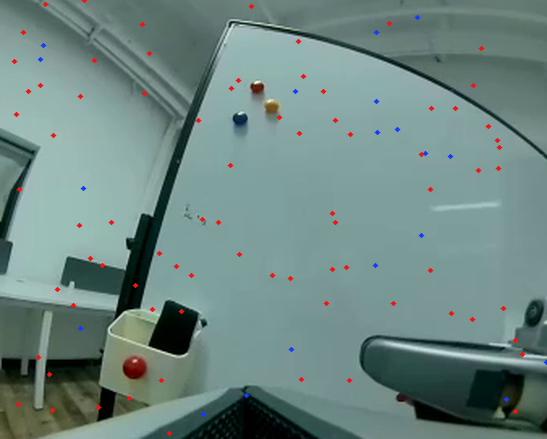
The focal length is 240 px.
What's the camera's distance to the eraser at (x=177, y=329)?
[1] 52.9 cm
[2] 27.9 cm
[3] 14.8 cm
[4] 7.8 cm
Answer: 2
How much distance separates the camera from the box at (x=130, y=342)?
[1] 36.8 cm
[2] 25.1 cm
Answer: 2
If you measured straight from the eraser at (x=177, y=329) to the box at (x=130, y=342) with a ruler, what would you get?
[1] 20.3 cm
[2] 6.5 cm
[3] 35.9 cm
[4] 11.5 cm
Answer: 2
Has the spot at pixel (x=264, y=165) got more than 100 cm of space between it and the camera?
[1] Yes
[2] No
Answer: 2
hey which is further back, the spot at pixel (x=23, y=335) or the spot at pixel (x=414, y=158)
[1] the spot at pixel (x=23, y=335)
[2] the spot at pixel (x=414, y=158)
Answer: 1
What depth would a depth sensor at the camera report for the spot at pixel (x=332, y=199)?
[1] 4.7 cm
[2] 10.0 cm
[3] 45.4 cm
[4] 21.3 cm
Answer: 3
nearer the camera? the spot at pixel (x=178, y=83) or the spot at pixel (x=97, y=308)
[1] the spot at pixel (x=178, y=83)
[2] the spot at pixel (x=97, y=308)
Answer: 2
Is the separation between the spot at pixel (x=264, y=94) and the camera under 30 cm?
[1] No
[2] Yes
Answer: 1
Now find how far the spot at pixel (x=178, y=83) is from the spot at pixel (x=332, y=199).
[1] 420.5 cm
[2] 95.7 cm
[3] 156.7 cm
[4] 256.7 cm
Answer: 4
